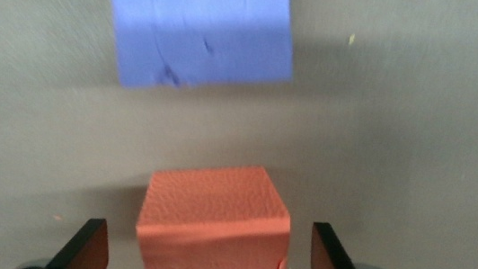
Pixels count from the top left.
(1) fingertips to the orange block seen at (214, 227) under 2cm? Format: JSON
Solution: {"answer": false}
